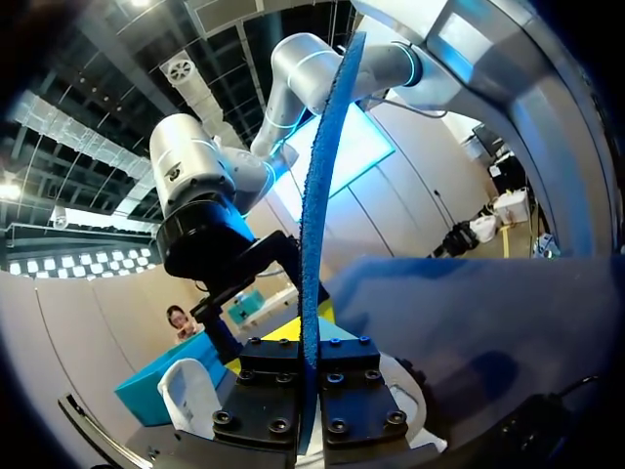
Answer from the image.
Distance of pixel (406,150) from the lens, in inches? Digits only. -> 80.8
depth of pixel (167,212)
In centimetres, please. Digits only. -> 18.5
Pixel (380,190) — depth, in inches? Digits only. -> 82.3
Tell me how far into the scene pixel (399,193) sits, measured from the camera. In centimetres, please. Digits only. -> 208.7
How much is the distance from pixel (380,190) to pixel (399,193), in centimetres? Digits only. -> 23.4
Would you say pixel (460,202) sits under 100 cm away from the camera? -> no
